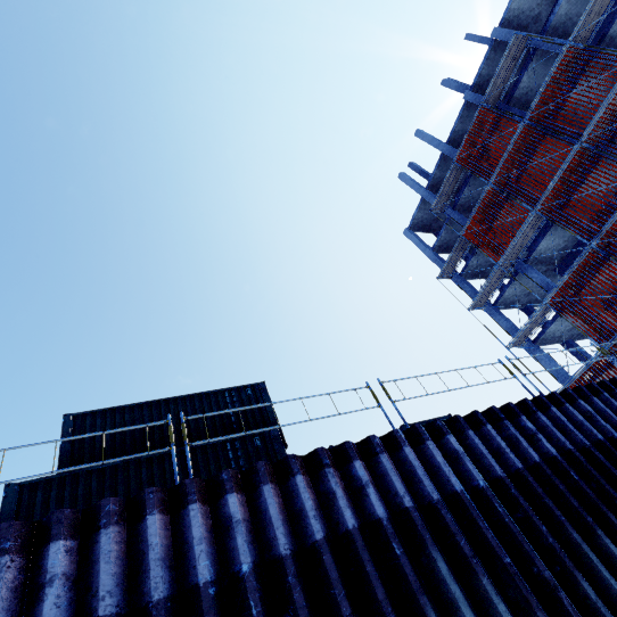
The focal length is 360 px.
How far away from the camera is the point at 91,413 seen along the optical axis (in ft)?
35.1

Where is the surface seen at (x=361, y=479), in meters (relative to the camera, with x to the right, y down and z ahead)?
(0.81, 2.62, 5.53)

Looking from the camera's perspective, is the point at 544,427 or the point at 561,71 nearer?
the point at 544,427

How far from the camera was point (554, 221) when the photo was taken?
2376cm

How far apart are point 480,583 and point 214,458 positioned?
6303mm

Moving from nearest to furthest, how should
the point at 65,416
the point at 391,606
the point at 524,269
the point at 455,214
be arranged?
the point at 391,606 < the point at 65,416 < the point at 524,269 < the point at 455,214

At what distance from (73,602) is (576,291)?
81.2 ft

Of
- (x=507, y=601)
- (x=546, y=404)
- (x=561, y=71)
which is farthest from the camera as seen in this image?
(x=561, y=71)

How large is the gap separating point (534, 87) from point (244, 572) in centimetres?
3315

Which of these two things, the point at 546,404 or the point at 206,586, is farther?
the point at 546,404

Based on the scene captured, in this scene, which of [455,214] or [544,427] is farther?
[455,214]

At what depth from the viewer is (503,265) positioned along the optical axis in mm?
25388

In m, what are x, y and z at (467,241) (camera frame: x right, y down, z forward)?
(12.33, -5.15, 28.56)

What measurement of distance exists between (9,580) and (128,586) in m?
1.18

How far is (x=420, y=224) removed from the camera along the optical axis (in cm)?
3631

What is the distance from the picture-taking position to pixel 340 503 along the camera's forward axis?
5162 mm

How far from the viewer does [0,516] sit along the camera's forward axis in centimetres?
715

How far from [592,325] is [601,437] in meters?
18.0

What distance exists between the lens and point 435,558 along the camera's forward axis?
4897 mm

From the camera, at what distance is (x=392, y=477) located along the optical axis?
5.68 m

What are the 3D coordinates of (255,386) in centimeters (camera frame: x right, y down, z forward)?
(-186, 274, 1268)

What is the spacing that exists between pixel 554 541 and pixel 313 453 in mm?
3874

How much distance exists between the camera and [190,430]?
430 inches
